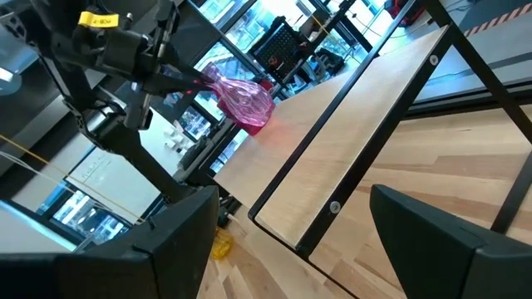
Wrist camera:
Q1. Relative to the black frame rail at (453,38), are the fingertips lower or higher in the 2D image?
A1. lower

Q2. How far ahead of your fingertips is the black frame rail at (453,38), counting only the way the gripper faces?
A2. 0.137 m

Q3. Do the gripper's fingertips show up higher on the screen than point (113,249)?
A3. yes

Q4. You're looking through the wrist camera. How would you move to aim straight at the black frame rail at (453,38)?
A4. 0.135 m to the right and 0.064 m up

